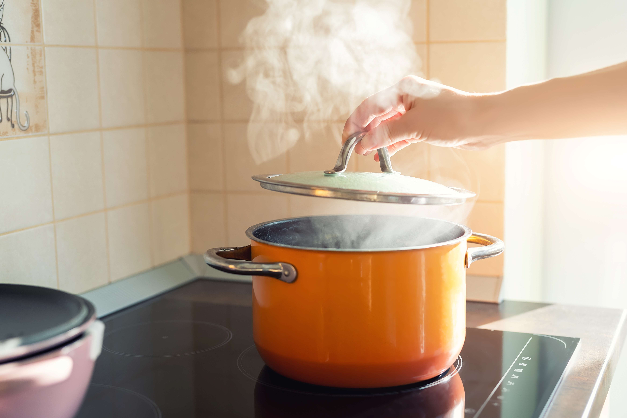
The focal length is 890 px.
> Need depth of the orange cooking pot located at x=357, y=295 from the camera.
(A) 0.834 m (B) 1.564 m
A
> Longest side of the glass lid located at x=365, y=183 — how long?
(A) 0.304 m (B) 0.213 m
B
> Find the depth of the glass lid located at x=365, y=183.
(A) 0.227 m (B) 0.860 m (C) 0.441 m (D) 1.674 m
B
